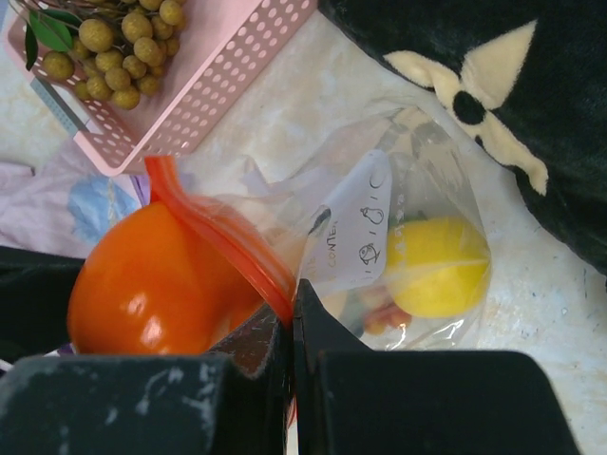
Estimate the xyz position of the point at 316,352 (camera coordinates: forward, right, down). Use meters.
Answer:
(0.074, 0.003, 0.025)

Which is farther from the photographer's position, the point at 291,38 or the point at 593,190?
the point at 291,38

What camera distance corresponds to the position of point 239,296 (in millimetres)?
141

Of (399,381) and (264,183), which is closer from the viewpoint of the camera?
(399,381)

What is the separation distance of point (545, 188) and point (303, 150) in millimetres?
210

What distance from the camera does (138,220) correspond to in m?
0.141

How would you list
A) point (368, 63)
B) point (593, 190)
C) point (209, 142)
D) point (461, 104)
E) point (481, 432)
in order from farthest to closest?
point (209, 142)
point (368, 63)
point (461, 104)
point (593, 190)
point (481, 432)

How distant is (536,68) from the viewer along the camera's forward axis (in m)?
0.208

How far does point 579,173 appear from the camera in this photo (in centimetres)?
22.8

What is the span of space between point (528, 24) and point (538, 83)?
0.107 feet

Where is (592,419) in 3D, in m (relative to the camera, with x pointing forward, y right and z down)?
(0.301, 0.237, 0.158)

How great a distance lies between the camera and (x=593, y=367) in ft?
0.986

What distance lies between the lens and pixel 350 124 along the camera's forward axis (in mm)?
357

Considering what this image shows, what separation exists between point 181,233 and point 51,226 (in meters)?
0.362

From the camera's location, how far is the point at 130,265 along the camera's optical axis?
13.0 cm

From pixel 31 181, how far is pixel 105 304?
392 mm

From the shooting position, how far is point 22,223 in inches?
16.13

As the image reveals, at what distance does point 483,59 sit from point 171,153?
0.948ft

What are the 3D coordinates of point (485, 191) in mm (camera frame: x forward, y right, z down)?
(323, 159, -31)

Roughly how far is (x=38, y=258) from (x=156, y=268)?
58 millimetres

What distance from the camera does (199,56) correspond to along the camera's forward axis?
0.402 meters

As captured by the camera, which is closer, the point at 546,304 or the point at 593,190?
the point at 593,190

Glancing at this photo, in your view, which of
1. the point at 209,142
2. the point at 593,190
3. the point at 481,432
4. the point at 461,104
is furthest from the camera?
the point at 209,142
